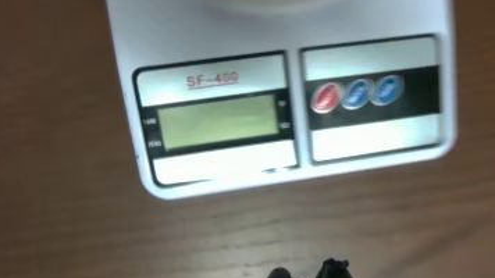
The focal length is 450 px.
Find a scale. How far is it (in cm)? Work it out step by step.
Position in the image: (285, 92)
Endpoints: (114, 43), (452, 15)
Apparent span = √((452 - 114)² + (43 - 15)²) = 339 px
True span ≈ 15.2 cm
Distance from the camera = focal length · true span / apparent span = 450 · 15.2 / 339 = 20.2 cm
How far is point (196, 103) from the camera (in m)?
0.20
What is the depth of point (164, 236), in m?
0.23
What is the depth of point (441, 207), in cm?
24.4
